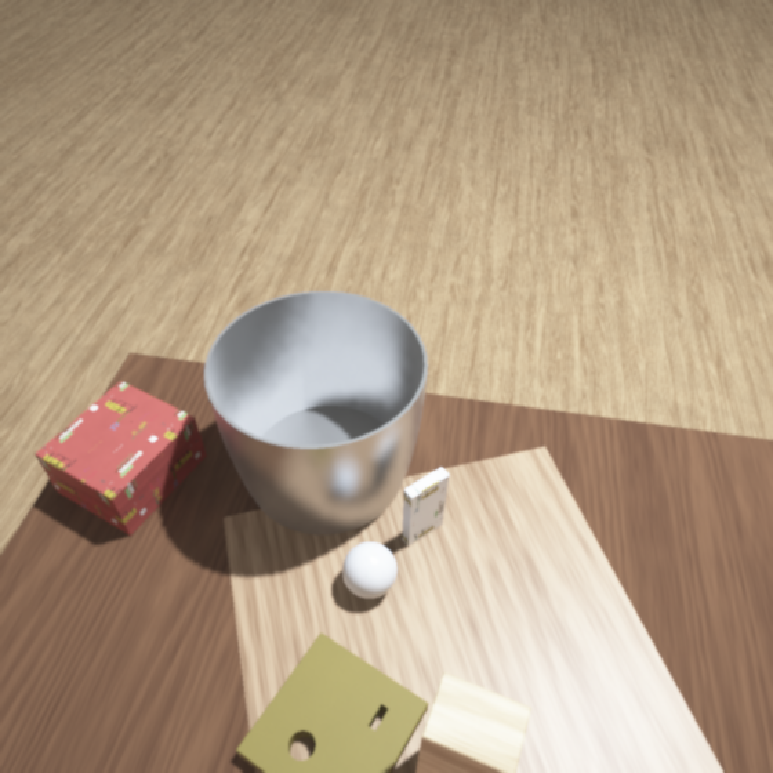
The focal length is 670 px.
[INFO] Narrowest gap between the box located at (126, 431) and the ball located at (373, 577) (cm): 17.7 cm
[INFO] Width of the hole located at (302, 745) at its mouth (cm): 1.8 cm
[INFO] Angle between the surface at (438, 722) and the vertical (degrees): 90°
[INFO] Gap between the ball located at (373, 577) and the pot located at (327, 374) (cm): 2.5 cm
